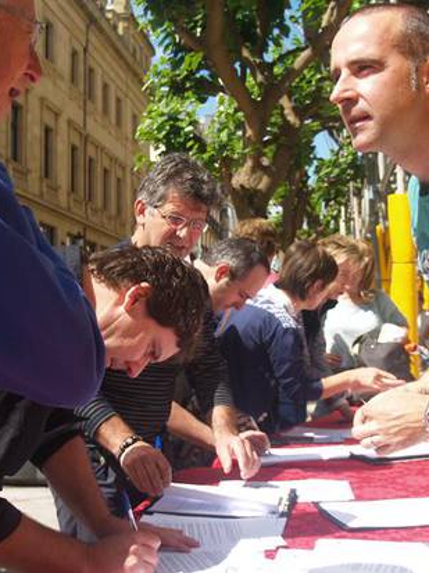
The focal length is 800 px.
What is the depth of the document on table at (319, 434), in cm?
358.8
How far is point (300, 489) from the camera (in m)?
2.357
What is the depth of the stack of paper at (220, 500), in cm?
215.6
